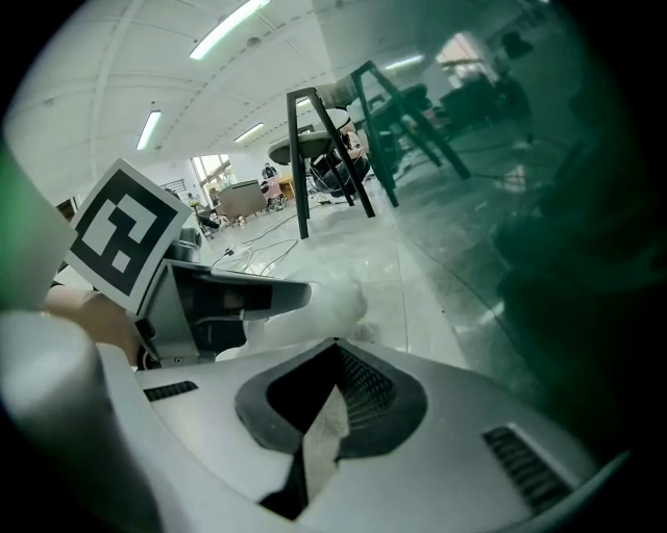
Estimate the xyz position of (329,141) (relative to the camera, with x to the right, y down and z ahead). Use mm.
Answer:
(-20, -546, 592)

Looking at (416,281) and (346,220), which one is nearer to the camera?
(416,281)

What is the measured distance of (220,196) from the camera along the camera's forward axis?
7.727 feet

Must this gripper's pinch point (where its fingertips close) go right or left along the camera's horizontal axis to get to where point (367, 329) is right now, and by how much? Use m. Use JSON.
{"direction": "right", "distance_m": 0.058}

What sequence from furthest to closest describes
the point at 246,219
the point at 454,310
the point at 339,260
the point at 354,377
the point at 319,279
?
the point at 246,219 > the point at 339,260 > the point at 319,279 > the point at 454,310 > the point at 354,377

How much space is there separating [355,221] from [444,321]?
61.6 cm

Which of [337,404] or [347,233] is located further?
[347,233]

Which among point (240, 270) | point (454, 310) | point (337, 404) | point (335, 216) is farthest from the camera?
point (335, 216)

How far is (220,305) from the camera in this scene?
0.094m

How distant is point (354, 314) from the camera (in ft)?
0.846

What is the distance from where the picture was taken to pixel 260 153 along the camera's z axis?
4.346m

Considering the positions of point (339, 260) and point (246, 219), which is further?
point (246, 219)

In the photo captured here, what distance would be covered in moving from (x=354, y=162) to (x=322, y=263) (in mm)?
1044

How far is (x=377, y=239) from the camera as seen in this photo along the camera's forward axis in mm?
490

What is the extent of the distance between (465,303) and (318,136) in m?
0.738

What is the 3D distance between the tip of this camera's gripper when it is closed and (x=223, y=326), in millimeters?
105

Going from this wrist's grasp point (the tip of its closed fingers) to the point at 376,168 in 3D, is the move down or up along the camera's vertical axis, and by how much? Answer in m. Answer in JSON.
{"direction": "up", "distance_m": 0.341}

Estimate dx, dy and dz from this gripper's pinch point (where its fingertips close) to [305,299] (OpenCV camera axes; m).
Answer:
(-0.021, -0.019, 0.044)

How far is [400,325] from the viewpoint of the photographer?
0.217 metres

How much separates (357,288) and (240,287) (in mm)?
241

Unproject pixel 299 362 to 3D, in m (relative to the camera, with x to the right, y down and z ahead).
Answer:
(-0.018, 0.053, 0.075)

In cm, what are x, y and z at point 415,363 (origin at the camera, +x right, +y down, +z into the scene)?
(4.1, 5.1, 6.7)

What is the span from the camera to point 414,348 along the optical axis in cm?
18.0

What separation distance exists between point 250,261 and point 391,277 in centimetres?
59.2

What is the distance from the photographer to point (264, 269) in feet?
1.776

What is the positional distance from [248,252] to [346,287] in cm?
65.6

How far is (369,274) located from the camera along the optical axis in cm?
34.8
